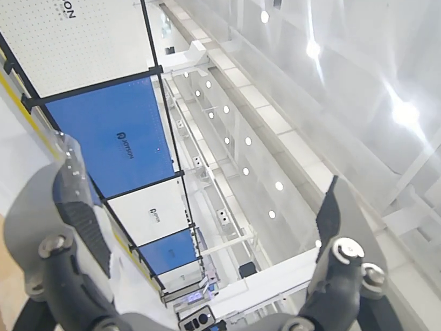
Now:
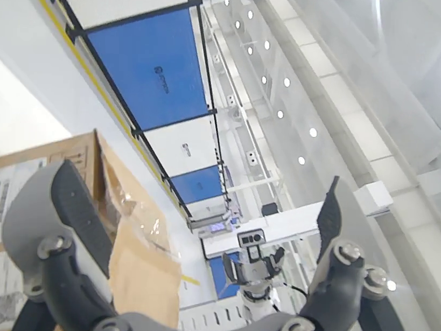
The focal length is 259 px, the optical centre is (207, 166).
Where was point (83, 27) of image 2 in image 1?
[41, 96]
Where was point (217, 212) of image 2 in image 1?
[192, 280]
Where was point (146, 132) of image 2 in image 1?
[110, 200]
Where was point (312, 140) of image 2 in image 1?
[279, 194]
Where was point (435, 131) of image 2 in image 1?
[392, 174]
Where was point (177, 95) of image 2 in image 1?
[142, 159]
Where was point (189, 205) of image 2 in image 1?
[161, 275]
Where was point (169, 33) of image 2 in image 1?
[131, 100]
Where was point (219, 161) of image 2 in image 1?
[190, 224]
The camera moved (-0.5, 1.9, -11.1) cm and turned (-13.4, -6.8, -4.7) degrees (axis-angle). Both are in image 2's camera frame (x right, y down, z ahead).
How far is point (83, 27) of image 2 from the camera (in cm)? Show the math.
Same point in image 1: (41, 96)
Lens distortion: too large to triangulate
Depth by eye ≈ 216.1 cm
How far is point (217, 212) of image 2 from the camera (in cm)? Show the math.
Same point in image 1: (192, 280)
Lens distortion: small
Corrected for the turn = (192, 280) rotated by (13.4, 6.8, 4.7) degrees = (217, 213)
Shift in y = 213 - 212 = 1 px, too small to triangulate
Depth by eye ≈ 607.1 cm
